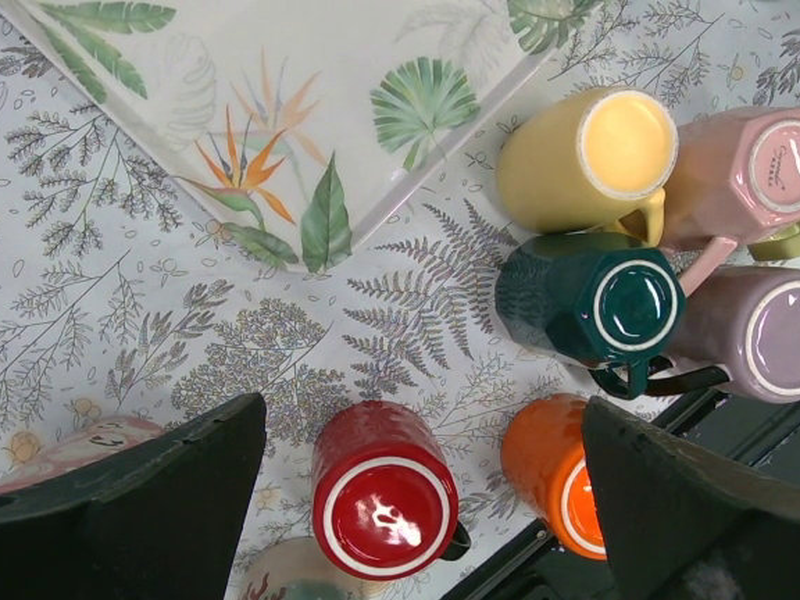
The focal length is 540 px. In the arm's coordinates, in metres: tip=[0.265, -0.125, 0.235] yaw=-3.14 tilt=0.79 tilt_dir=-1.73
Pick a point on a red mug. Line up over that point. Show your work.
Red mug: pixel (386, 499)
Going straight down, the gripper lands at: (371, 337)
Gap right in the picture ≈ 0.004 m
Gap up in the picture ≈ -0.081 m
Picture right, in the arm's axes = (cos(yaw), sin(yaw)) = (cos(-3.14), sin(-3.14)) = (-1.000, -0.002)
Picture up, in the arm's axes = (-sin(yaw), cos(yaw)) = (0.002, -1.000)
Move = gap right × picture right + gap up × picture up = 0.004 × (-1.000, -0.002) + (-0.081) × (0.002, -1.000) = (-0.004, 0.081) m
Target = tip + move = (0.265, -0.125) + (-0.004, 0.081) = (0.261, -0.044) m
Distance to move = √((-0.004)² + 0.081²) = 0.081 m
Already lined up (within 0.02 m)? 0.081 ≥ 0.02, so no
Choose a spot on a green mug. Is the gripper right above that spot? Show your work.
Green mug: pixel (596, 299)
Going straight down, the gripper lands at: (371, 337)
Gap right in the picture ≈ 0.105 m
Gap up in the picture ≈ 0.029 m
Picture right, in the arm's axes = (cos(yaw), sin(yaw)) = (cos(-3.14), sin(-3.14)) = (-1.000, -0.002)
Picture up, in the arm's axes = (-sin(yaw), cos(yaw)) = (0.002, -1.000)
Move = gap right × picture right + gap up × picture up = 0.105 × (-1.000, -0.002) + 0.029 × (0.002, -1.000) = (-0.105, -0.029) m
Target = tip + move = (0.265, -0.125) + (-0.105, -0.029) = (0.160, -0.154) m
Distance to move = √((-0.105)² + (-0.029)²) = 0.109 m
Lined up (within 0.02 m)? 0.109 ≥ 0.02, so no
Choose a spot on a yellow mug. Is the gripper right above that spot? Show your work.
Yellow mug: pixel (589, 163)
Going straight down, the gripper lands at: (371, 337)
Gap right in the picture ≈ 0.103 m
Gap up in the picture ≈ 0.098 m
Picture right, in the arm's axes = (cos(yaw), sin(yaw)) = (cos(-3.14), sin(-3.14)) = (-1.000, -0.002)
Picture up, in the arm's axes = (-sin(yaw), cos(yaw)) = (0.002, -1.000)
Move = gap right × picture right + gap up × picture up = 0.103 × (-1.000, -0.002) + 0.098 × (0.002, -1.000) = (-0.103, -0.098) m
Target = tip + move = (0.265, -0.125) + (-0.103, -0.098) = (0.162, -0.223) m
Distance to move = √((-0.103)² + (-0.098)²) = 0.142 m
Lined up (within 0.02 m)? 0.142 ≥ 0.02, so no
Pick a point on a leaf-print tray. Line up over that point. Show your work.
Leaf-print tray: pixel (300, 117)
Going straight down, the gripper lands at: (371, 337)
Gap right in the picture ≈ -0.046 m
Gap up in the picture ≈ 0.140 m
Picture right, in the arm's axes = (cos(yaw), sin(yaw)) = (cos(-3.14), sin(-3.14)) = (-1.000, -0.002)
Picture up, in the arm's axes = (-sin(yaw), cos(yaw)) = (0.002, -1.000)
Move = gap right × picture right + gap up × picture up = -0.046 × (-1.000, -0.002) + 0.140 × (0.002, -1.000) = (0.046, -0.140) m
Target = tip + move = (0.265, -0.125) + (0.046, -0.140) = (0.311, -0.265) m
Distance to move = √(0.046² + (-0.140)²) = 0.147 m
Already lined up (within 0.02 m)? 0.147 ≥ 0.02, so no
